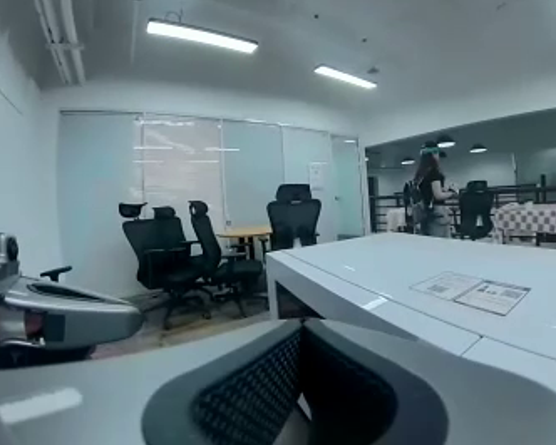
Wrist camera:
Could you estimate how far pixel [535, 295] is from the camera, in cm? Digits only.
14.4
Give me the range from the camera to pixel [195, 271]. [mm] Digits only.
2587
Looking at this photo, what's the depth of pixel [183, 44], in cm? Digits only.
319.3
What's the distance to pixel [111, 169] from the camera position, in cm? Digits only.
302.7
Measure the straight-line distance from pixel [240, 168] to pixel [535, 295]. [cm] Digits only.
400.9
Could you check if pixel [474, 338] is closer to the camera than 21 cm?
yep
